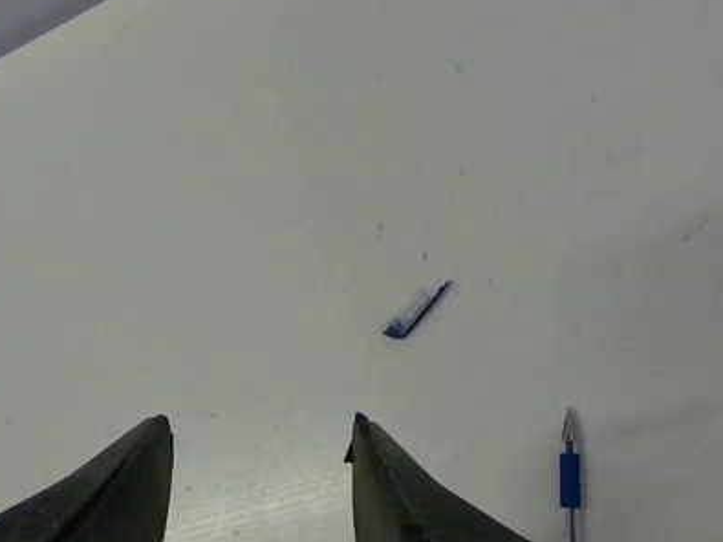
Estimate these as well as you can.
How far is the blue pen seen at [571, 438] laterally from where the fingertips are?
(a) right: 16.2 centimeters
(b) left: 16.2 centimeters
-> a
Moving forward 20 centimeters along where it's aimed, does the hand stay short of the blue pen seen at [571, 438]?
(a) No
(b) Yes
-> a
